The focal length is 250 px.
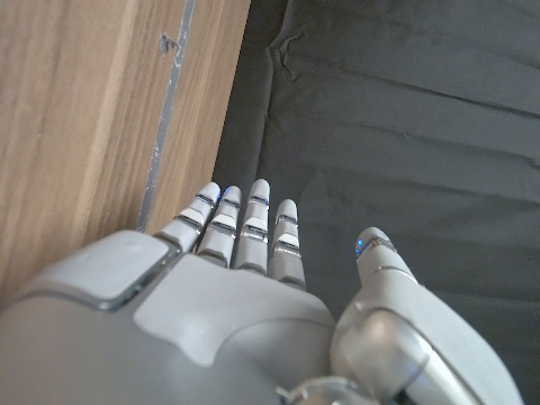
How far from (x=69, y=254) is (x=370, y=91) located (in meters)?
0.518

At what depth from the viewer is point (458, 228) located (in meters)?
0.505

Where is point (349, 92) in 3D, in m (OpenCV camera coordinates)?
(0.154, -0.195, 0.489)

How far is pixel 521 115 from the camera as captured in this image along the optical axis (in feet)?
1.657

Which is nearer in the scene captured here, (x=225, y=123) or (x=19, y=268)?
(x=19, y=268)

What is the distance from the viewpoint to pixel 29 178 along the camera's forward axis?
11.0cm

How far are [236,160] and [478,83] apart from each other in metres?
0.499

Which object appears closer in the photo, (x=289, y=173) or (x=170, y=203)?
(x=170, y=203)

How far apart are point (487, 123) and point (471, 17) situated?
0.630 feet

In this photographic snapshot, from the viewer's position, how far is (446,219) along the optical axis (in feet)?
1.649

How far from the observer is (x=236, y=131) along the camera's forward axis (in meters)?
0.476

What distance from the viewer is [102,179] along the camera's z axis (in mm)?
159

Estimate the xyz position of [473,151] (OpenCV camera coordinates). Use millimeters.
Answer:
(408, -94, 502)

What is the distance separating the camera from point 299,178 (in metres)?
0.484

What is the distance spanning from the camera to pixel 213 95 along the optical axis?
36.7 cm

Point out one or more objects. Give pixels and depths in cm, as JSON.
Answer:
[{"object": "dark curtain", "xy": [448, 113], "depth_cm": 49.8}]

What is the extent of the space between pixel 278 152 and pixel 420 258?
34.8 centimetres

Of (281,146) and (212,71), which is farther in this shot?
(281,146)
